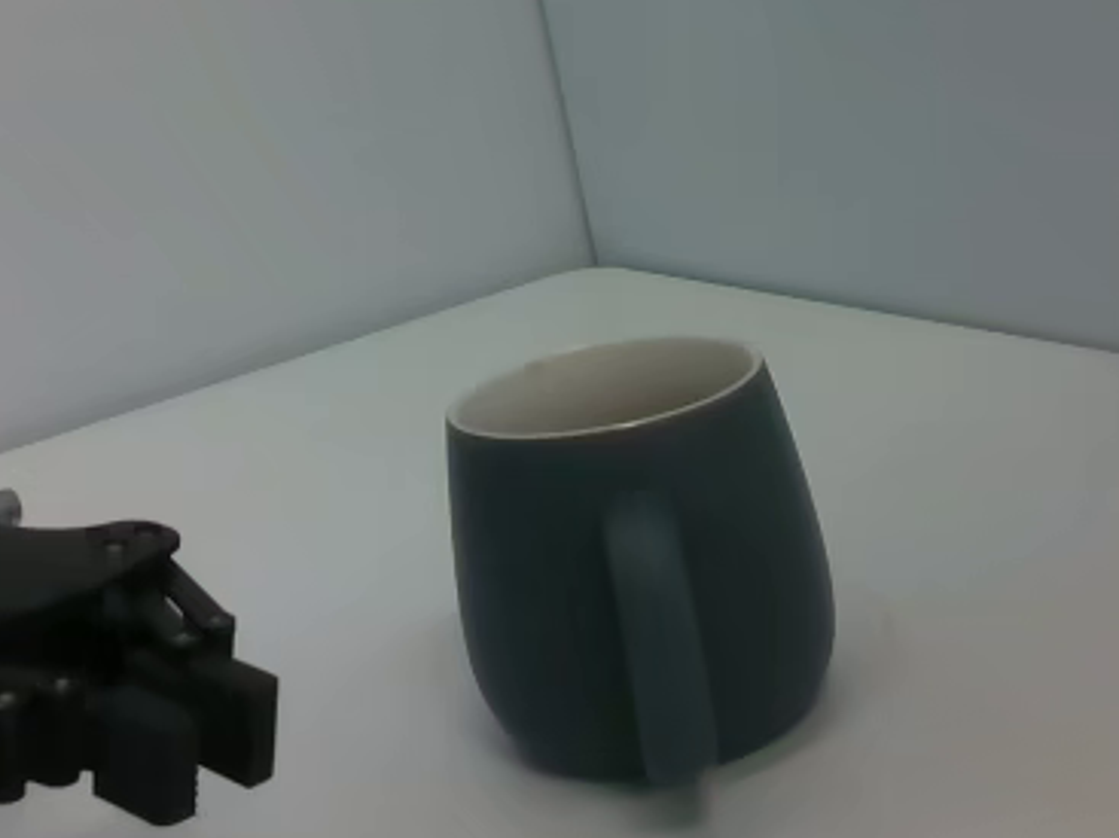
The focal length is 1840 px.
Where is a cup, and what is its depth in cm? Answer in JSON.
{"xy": [641, 568], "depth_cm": 41.0}
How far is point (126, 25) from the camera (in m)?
0.852
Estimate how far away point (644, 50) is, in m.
0.870
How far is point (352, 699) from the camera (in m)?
0.506
